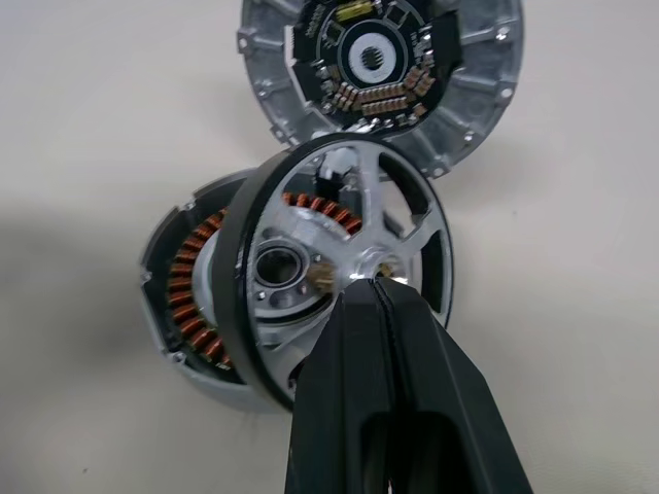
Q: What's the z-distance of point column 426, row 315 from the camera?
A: 7.4 cm
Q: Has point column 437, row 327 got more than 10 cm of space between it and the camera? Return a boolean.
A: false
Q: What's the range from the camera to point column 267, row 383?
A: 9.2 cm
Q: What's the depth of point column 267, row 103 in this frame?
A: 15.5 cm
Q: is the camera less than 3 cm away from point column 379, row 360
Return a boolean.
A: false
